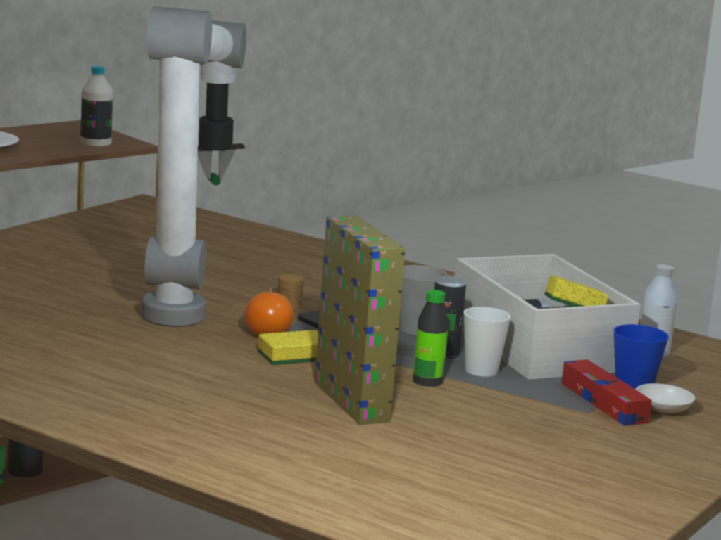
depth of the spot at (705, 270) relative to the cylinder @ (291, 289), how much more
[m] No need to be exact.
3.0 meters
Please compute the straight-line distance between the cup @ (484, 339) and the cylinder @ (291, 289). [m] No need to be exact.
0.4 meters
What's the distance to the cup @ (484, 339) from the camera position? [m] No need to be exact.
2.7 meters
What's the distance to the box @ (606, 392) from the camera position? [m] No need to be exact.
2.6 meters
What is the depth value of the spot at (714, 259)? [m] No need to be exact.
6.2 meters
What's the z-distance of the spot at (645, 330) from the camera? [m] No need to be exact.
2.8 meters
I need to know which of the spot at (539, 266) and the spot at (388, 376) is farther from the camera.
the spot at (539, 266)
